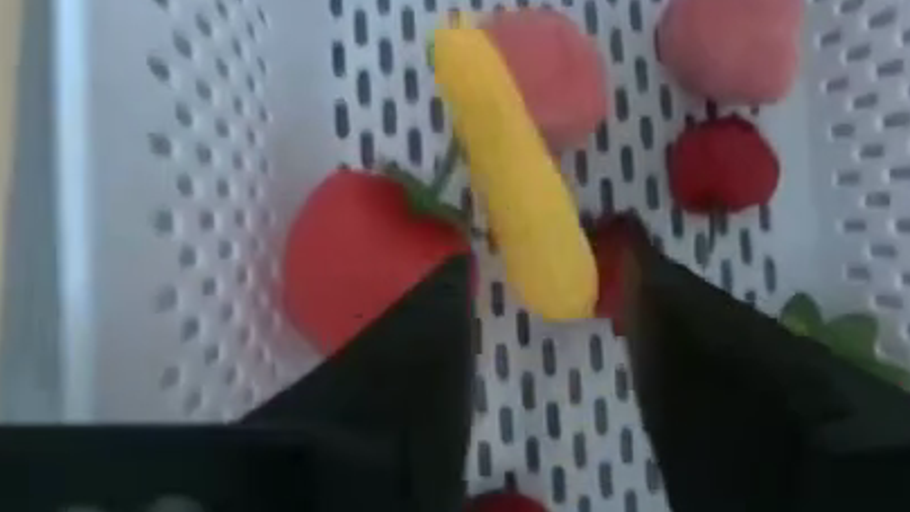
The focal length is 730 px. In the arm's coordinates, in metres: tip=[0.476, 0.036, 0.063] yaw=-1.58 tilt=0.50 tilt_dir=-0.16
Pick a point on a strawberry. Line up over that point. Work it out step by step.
Strawberry: pixel (368, 244)
Going straight down, the gripper lands at: (518, 276)
Error right in the image ~ -0.028 m
Error up in the image ~ 0.006 m
Image right, in the arm's axes = (cos(yaw), sin(yaw)) = (cos(-1.58), sin(-1.58)) = (-0.009, -1.000)
Image up, in the arm's axes = (-sin(yaw), cos(yaw)) = (1.000, -0.009)
Move = error right * image right + error up * image up = -0.028 * (-0.009, -1.000) + 0.006 * (1.000, -0.009) = (0.006, 0.028) m
Target = tip + move = (0.476, 0.036) + (0.006, 0.028) = (0.482, 0.064) m
Length of the move = sqrt(0.006**2 + 0.028**2) = 0.029 m
Lined up already (within 0.02 m)? 0.029 >= 0.02, so no
